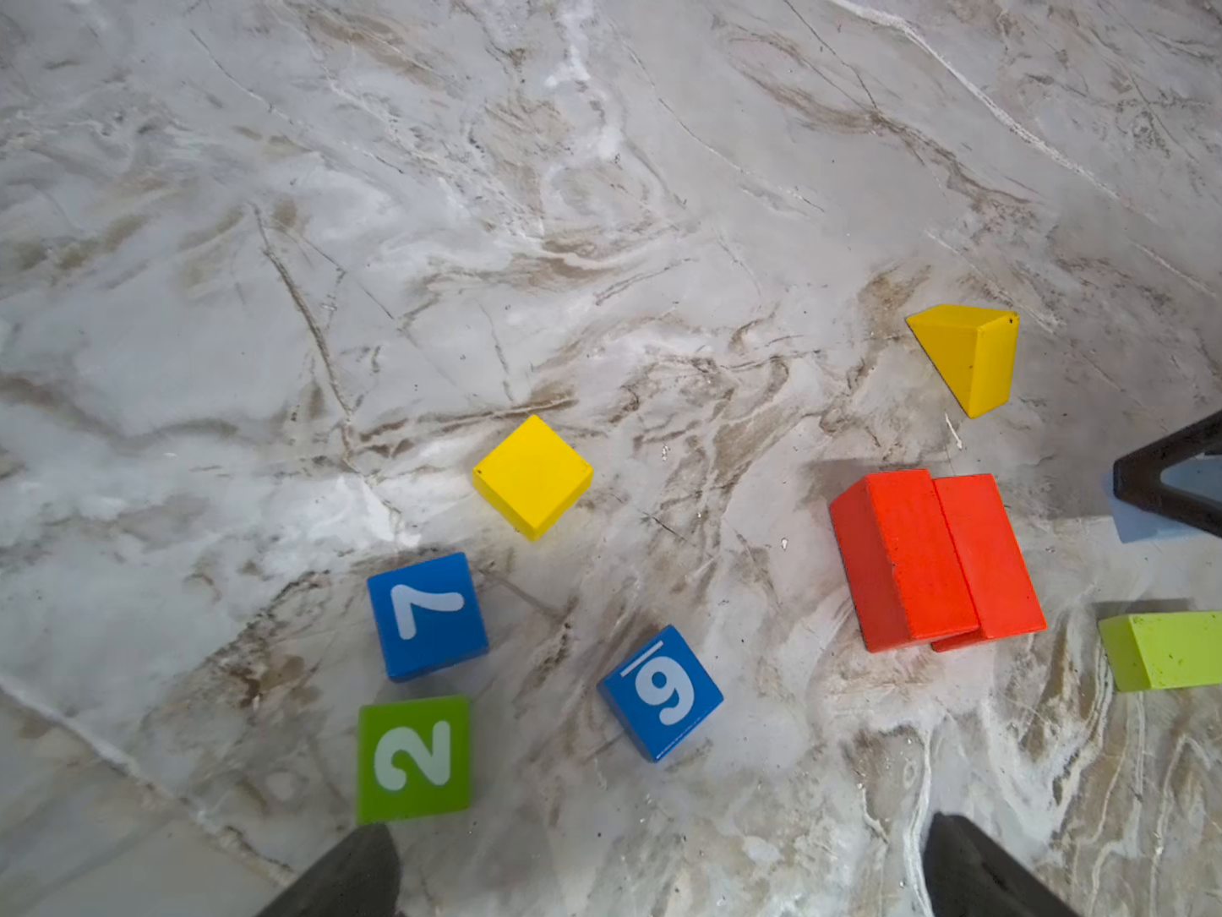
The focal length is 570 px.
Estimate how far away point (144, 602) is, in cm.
17.2
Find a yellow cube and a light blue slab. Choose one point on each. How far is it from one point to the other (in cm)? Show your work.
Yellow cube: pixel (533, 476), depth ≈ 19.9 cm
Light blue slab: pixel (1180, 490), depth ≈ 20.9 cm
Offset across the image ≈ 23.4 cm
Depth offset = 20.9 - 19.9 = 1.0 cm
Total distance = sqrt(offset across the image^2 + depth offset^2) = sqrt(23.4^2 + 1.0^2) = 23.4 cm
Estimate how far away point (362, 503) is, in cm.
19.6
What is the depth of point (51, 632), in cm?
16.4
